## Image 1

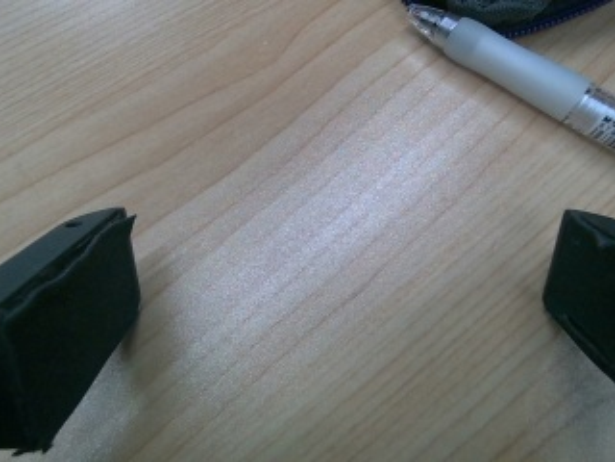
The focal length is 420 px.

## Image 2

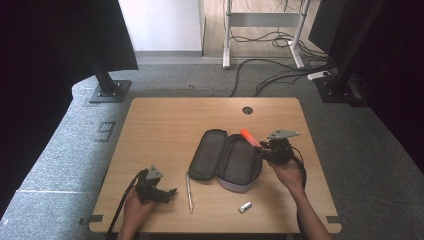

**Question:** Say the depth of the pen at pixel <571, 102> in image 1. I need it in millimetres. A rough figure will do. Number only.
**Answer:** 110

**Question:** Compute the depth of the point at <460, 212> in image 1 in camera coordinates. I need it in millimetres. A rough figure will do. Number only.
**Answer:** 106

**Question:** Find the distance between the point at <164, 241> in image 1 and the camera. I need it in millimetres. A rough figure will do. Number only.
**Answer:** 104

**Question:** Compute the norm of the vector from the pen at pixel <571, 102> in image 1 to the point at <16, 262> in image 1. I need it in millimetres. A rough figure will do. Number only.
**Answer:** 131

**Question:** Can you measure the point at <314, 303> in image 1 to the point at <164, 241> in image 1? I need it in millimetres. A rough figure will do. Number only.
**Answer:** 40

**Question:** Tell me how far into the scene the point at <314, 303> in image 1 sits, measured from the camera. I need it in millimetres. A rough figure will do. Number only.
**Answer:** 98

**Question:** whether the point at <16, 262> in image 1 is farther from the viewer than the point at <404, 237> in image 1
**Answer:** nope

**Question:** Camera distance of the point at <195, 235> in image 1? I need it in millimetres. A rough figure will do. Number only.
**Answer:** 104

